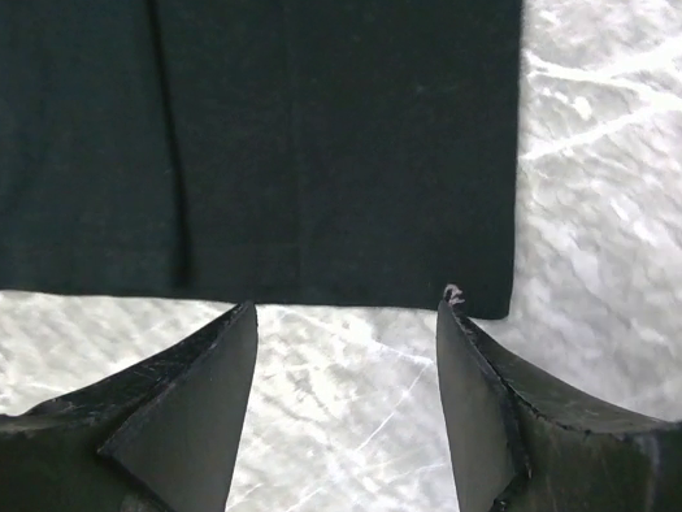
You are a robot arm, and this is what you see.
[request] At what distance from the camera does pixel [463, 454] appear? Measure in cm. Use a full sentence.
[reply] Pixel [463, 454] has a depth from the camera of 10.9 cm.
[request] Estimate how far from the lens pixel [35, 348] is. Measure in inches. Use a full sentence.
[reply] The z-distance from the camera to pixel [35, 348] is 12.2 in.
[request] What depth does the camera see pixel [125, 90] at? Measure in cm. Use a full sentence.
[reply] The estimated depth of pixel [125, 90] from the camera is 25.1 cm.
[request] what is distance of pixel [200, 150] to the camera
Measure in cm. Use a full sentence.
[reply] Measured from the camera, pixel [200, 150] is 24.9 cm away.
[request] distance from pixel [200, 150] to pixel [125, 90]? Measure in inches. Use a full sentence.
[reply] Pixel [200, 150] and pixel [125, 90] are 1.9 in apart.
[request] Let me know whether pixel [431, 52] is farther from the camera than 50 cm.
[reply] No
